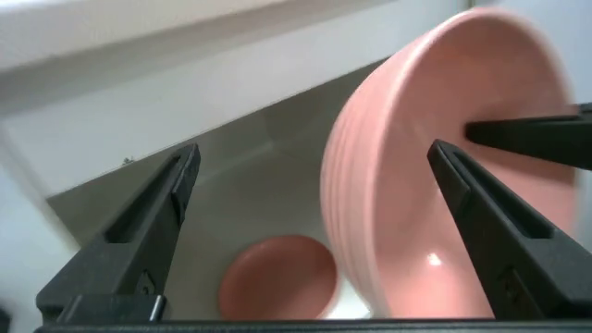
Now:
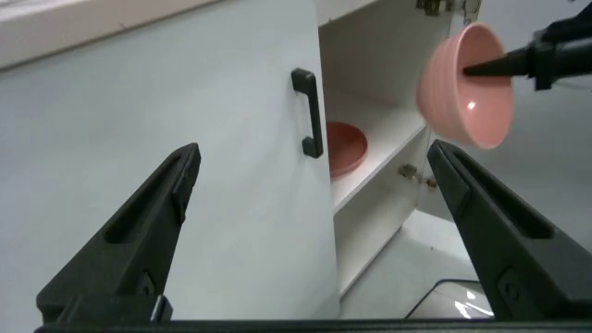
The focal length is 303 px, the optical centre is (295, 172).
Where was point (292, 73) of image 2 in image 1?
out of view
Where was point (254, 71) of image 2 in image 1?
out of view
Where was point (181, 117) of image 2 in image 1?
out of view
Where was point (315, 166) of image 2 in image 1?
out of view
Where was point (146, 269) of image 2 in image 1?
on the gripper
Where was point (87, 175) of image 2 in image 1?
out of view
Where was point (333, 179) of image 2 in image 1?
out of view
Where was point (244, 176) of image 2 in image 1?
out of view
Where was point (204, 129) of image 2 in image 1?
out of view
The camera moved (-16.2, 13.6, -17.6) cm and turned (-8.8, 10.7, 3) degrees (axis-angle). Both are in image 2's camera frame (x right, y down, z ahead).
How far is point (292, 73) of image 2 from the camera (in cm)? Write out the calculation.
Match in image 1: out of view, so can't triangulate
Depth by eye ≈ 29.5 cm
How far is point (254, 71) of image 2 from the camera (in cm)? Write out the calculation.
Match in image 1: out of view, so can't triangulate
Depth by eye ≈ 25.5 cm
